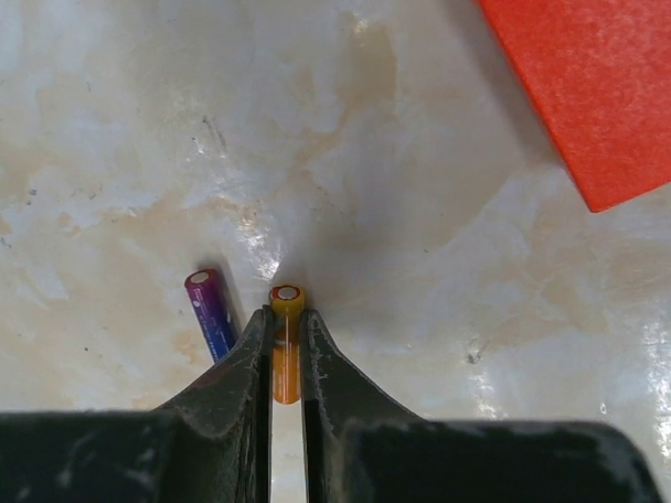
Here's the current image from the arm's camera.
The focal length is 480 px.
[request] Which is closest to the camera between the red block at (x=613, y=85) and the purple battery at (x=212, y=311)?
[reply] the red block
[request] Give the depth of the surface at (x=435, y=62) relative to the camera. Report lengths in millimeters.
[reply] 108 millimeters
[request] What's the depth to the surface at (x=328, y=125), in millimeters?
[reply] 119 millimeters
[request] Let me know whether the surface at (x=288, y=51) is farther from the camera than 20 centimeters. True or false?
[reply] false
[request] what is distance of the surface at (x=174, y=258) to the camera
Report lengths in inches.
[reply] 5.9 inches
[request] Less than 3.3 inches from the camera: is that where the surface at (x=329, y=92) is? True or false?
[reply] false
